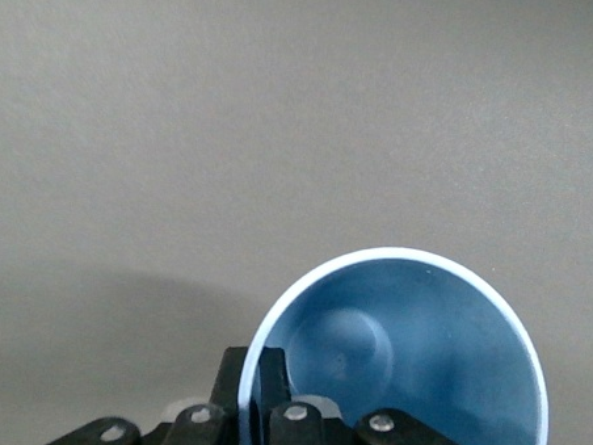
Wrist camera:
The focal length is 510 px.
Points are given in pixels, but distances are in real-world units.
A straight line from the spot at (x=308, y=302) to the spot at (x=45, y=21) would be 23.4 cm long.
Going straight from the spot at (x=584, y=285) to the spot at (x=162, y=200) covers 27.7 cm.
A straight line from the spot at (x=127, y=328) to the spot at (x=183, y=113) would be 13.4 cm long.
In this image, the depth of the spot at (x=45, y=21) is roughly 29.6 cm.
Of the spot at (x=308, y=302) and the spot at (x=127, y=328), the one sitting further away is the spot at (x=127, y=328).
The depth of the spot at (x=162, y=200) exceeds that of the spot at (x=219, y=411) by 18.4 cm.
